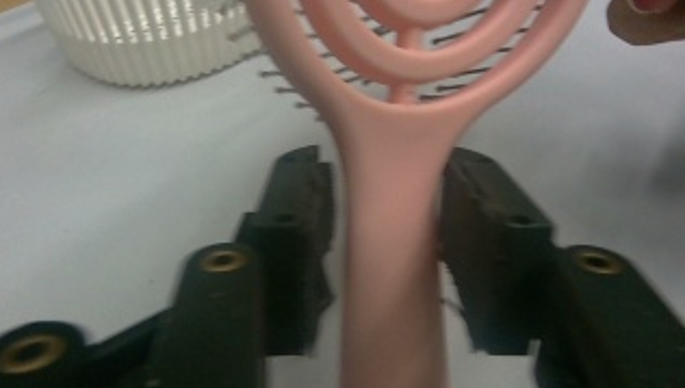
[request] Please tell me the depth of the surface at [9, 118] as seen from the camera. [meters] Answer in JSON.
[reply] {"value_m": 0.253}
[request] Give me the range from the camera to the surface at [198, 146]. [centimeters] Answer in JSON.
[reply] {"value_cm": 23.7}
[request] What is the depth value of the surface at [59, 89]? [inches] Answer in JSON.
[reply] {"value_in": 10.7}
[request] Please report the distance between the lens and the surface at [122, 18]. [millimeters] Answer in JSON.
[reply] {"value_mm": 234}
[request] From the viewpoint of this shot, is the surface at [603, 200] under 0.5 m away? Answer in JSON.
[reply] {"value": true}
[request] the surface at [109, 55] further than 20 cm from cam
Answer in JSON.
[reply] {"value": true}
